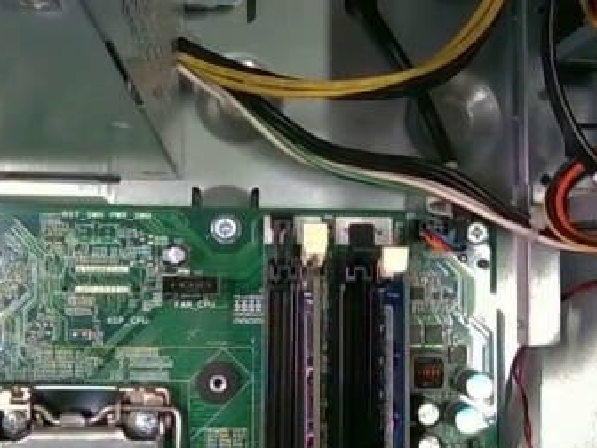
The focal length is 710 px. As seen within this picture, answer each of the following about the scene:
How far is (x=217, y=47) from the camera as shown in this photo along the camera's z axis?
215 mm

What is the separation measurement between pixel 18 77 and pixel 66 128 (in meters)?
0.038

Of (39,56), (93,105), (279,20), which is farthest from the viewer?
(279,20)

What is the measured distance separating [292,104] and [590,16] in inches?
3.33

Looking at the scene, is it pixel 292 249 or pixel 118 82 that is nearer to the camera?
pixel 118 82

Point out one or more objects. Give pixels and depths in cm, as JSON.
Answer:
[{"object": "ram", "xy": [318, 370], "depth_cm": 19.4}, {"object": "motherboard", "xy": [135, 317], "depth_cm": 19.7}]

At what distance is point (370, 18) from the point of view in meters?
0.218

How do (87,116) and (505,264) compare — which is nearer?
(87,116)

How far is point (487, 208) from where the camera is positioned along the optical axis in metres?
0.200

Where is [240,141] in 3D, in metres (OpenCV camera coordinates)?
(-0.017, -0.025, 0.212)

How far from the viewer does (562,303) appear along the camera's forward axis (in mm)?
225

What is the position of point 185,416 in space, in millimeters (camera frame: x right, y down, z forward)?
(-32, 54, 196)

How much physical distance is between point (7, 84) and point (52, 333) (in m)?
0.106

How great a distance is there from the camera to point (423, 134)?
0.218 m

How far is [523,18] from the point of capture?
222 millimetres

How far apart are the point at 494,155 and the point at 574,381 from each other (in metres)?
0.076

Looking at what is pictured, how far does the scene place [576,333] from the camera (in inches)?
8.87

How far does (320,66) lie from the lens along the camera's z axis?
21.8 cm
